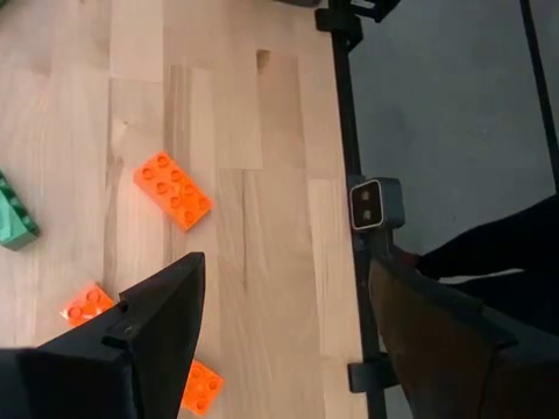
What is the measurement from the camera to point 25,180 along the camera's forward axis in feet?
0.939

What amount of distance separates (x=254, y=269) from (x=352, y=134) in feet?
0.616

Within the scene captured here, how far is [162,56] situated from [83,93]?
0.083 meters

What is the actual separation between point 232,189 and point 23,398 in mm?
320

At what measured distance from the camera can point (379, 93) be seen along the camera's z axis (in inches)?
61.89

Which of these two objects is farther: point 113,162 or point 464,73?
point 464,73

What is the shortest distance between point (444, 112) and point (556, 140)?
0.733m

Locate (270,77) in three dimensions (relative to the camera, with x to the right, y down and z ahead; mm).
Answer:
(-10, -138, 396)

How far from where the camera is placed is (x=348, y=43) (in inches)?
17.79

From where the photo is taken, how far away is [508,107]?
1.889 meters

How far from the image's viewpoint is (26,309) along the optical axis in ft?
0.879

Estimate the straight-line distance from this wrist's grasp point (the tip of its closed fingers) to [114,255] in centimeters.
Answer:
23.6

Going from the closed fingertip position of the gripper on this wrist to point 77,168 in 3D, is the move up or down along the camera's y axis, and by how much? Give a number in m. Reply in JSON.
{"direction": "up", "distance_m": 0.055}

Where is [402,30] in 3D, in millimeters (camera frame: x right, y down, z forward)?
(546, -800, 1722)

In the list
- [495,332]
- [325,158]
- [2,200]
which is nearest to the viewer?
[495,332]

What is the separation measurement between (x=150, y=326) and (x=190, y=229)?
0.269 m

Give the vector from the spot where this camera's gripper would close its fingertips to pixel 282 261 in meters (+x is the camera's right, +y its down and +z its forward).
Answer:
(-0.001, 0.028, 0.245)

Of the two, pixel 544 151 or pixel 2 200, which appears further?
pixel 544 151

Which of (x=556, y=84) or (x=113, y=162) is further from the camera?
(x=556, y=84)

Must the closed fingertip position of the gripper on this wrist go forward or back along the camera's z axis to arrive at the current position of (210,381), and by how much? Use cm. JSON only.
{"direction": "forward", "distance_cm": 18.3}

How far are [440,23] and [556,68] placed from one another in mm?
805

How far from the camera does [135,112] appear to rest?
33.3 cm

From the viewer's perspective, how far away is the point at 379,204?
0.355 m

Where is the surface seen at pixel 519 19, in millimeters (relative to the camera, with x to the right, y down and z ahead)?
(1301, -1034, 2123)

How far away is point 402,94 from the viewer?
1.620m

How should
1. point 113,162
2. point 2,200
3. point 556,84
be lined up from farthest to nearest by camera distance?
point 556,84 → point 113,162 → point 2,200

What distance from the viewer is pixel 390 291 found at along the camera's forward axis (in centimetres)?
9.7
